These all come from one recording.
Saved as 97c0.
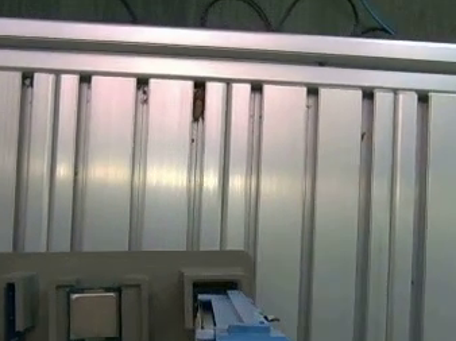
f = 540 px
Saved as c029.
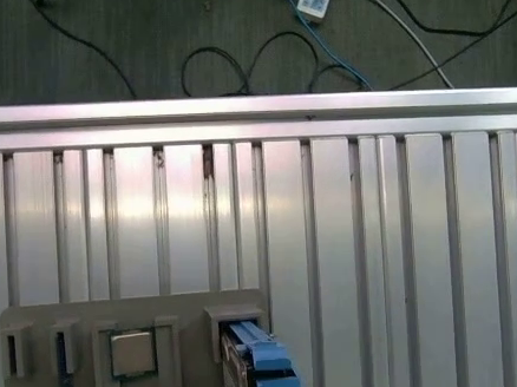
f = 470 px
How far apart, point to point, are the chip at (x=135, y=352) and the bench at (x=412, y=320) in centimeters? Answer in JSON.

{"result_cm": 22.8}

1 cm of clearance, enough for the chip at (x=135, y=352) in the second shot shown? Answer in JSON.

{"result": false}

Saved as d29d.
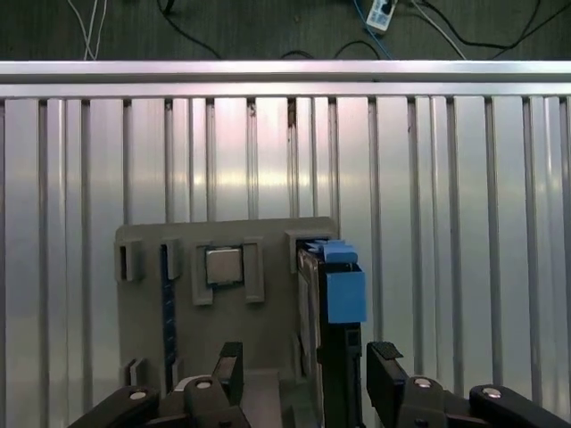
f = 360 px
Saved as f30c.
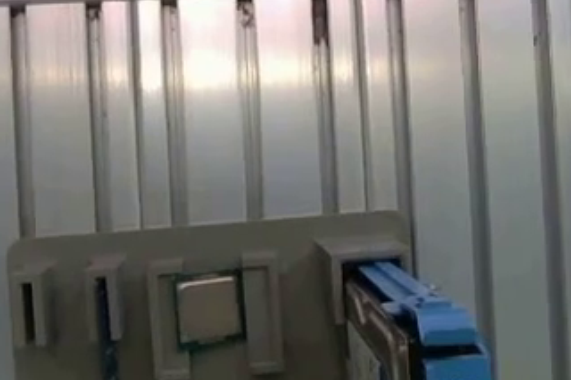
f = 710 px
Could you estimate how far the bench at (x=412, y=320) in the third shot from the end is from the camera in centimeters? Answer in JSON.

{"result_cm": 38.5}

